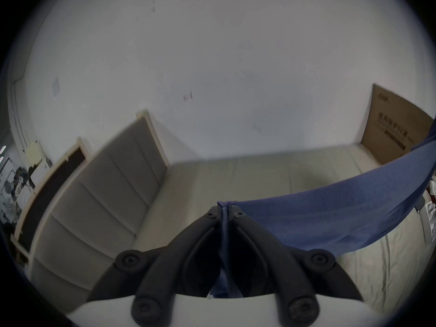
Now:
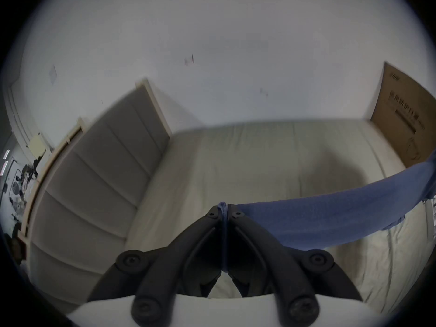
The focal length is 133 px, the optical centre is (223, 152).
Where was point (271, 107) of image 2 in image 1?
[262, 142]
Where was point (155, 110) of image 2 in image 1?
[154, 141]
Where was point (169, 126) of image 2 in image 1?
[167, 157]
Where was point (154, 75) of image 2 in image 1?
[154, 107]
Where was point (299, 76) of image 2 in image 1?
[288, 112]
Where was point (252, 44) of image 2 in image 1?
[247, 84]
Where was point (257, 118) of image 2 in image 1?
[249, 152]
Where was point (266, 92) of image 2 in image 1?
[258, 128]
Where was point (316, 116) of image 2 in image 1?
[304, 148]
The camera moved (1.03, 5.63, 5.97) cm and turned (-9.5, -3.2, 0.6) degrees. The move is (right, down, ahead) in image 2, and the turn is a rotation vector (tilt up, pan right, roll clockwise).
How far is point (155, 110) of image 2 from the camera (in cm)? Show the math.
In image 1: (154, 141)
Lens distortion: too large to triangulate
Depth: about 64.6 cm
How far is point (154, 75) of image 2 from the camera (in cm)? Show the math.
In image 1: (154, 107)
Lens distortion: too large to triangulate
Depth: about 55.6 cm
